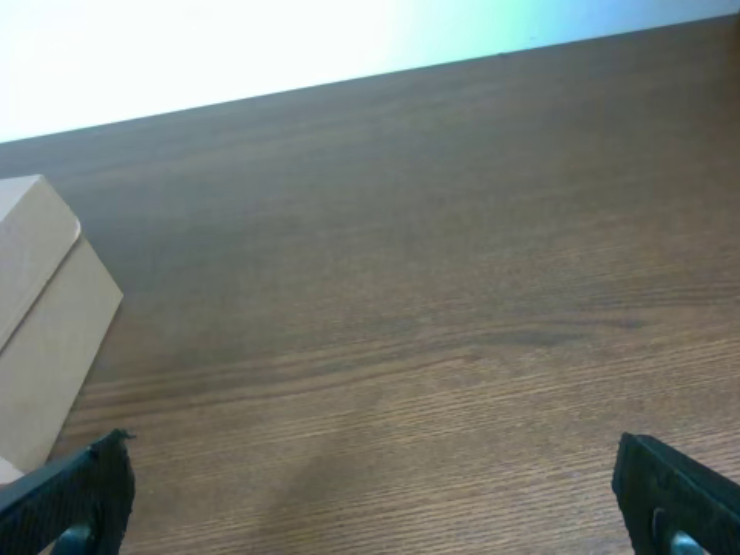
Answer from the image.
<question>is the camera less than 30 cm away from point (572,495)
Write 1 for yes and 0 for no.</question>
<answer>1</answer>
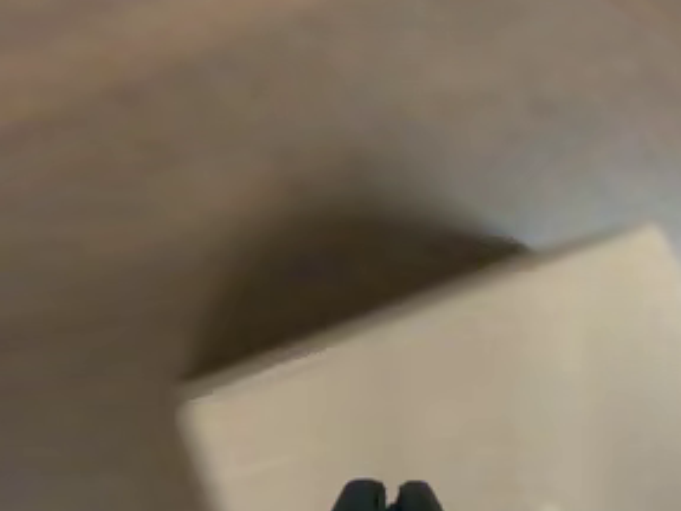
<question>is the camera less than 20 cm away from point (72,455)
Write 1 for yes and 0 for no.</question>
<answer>0</answer>
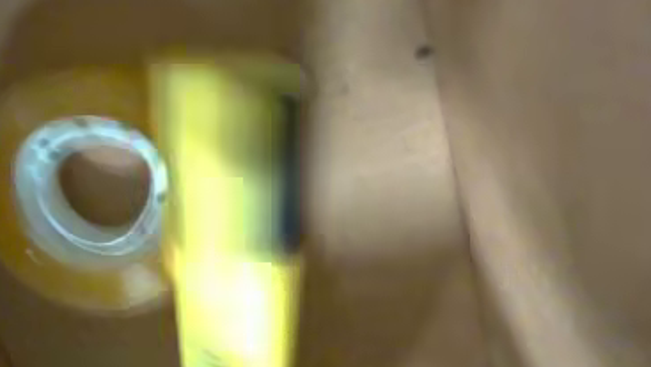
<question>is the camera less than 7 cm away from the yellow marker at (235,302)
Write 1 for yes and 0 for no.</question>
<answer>0</answer>
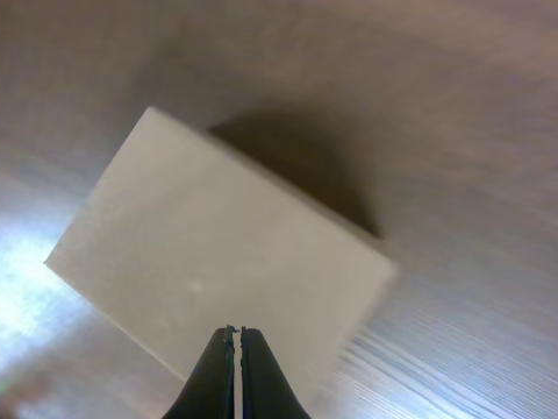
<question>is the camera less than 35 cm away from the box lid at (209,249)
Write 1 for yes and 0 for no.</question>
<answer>1</answer>
